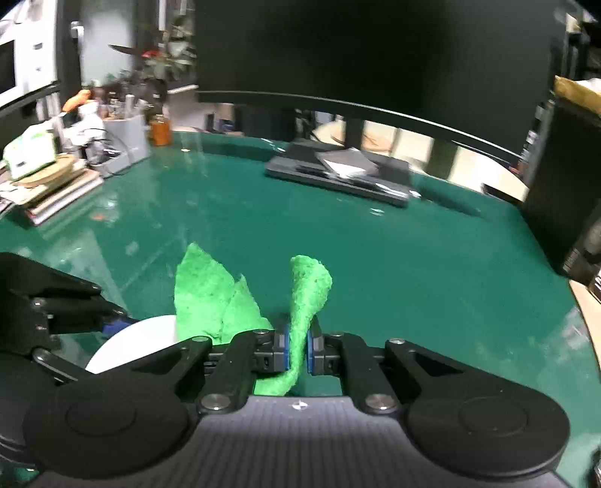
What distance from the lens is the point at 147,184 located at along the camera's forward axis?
383 millimetres

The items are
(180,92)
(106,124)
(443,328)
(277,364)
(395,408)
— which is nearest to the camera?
(395,408)

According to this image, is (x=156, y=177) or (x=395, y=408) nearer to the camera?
(x=395, y=408)

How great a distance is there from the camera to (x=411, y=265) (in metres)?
0.277

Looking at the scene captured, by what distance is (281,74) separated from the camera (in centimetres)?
34.2

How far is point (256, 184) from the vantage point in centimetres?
38.9

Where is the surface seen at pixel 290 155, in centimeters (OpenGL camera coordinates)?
(-1.2, 16.7, -44.7)

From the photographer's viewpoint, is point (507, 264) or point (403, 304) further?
point (507, 264)

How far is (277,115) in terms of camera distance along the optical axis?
6.237ft

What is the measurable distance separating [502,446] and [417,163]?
72.7cm

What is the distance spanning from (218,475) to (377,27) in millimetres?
413

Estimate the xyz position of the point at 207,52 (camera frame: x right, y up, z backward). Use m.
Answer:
(-0.145, 0.326, -0.346)

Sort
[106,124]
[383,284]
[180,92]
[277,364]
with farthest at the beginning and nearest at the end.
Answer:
[180,92], [106,124], [383,284], [277,364]

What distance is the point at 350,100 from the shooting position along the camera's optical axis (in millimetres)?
336

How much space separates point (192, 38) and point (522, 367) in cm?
61.4

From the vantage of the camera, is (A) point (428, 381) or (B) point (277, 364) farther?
(B) point (277, 364)

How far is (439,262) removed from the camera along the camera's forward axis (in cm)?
28.3

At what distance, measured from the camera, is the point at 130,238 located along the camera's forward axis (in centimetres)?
28.2

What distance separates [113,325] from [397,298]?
0.738 feet

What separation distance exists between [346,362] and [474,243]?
1.085ft

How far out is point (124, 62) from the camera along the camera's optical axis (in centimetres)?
89.0

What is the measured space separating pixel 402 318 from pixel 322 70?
12.85 inches

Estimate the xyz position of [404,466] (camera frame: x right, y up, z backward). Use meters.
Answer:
(0.019, -0.037, -0.036)
